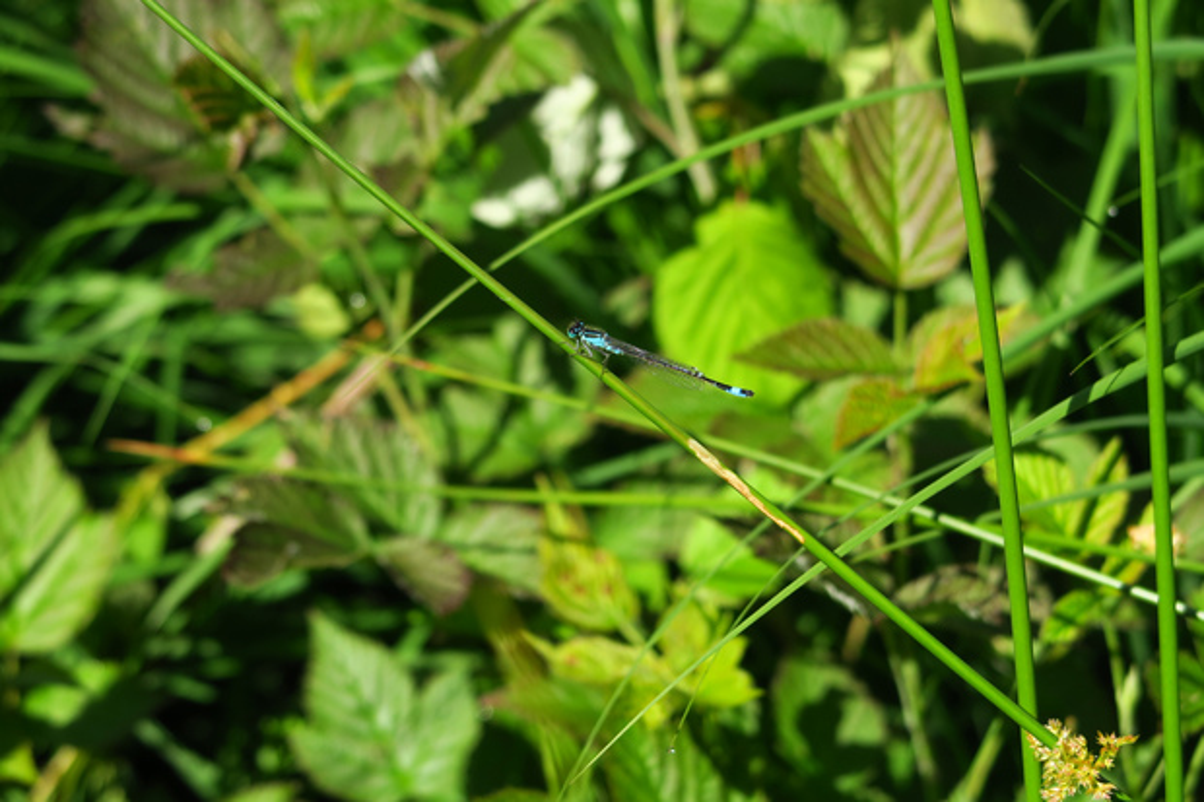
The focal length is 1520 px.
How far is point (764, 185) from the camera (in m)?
0.431
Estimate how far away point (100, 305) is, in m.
0.476
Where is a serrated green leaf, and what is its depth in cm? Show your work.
Position in the image: (894, 185)
Edge pixels: (876, 78), (913, 286)
Size in pixels = √((913 - 876)² + (286 - 78)²) = 211 px
Actual size ≈ 4.6 cm
Depth = focal length · actual size / size in pixels = 1520 · 4.6 / 211 = 33.1 cm
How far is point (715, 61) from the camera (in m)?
0.430
